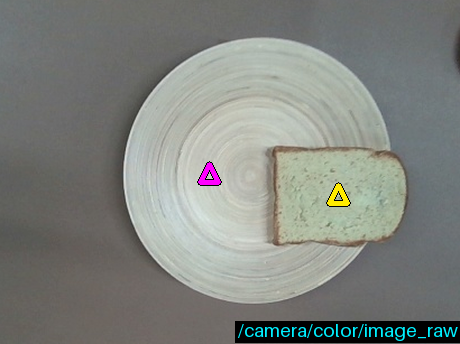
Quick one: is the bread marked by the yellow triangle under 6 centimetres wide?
no
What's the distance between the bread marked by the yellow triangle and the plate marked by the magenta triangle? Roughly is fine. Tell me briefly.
~15 centimetres
